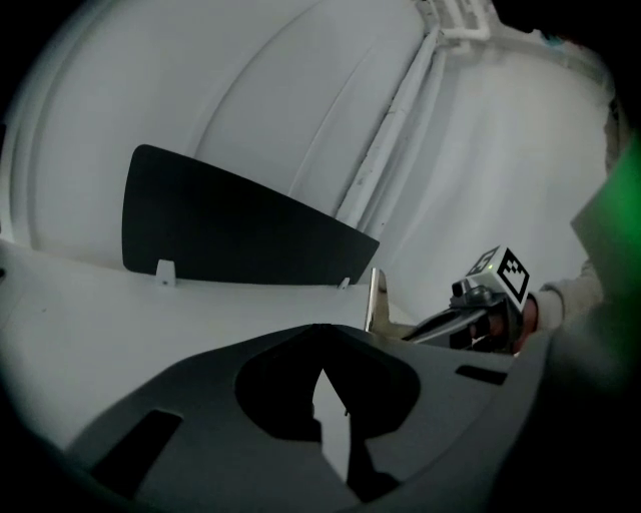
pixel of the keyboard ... no keyboard in this image
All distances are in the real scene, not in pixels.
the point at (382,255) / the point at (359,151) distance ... 627 mm
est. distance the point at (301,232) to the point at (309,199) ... 175 mm
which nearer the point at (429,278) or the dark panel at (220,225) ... the dark panel at (220,225)
